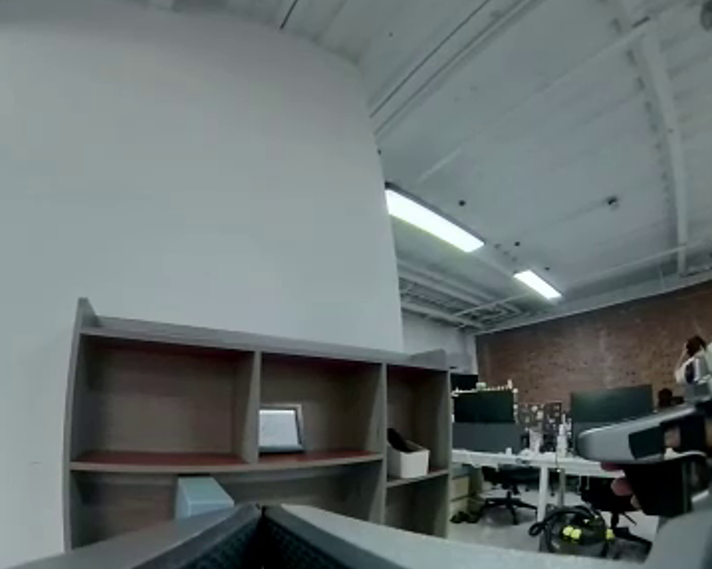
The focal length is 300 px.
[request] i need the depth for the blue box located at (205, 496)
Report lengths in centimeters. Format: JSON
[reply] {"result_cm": 27.3}
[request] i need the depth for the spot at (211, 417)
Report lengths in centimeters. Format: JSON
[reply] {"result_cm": 50.2}
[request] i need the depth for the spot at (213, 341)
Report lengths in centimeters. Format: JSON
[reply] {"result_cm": 45.0}
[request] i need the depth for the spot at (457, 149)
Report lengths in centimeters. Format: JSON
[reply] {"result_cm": 217.8}
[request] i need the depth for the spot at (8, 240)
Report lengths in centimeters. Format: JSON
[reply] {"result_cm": 36.0}
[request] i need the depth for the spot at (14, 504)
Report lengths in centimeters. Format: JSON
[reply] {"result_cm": 19.7}
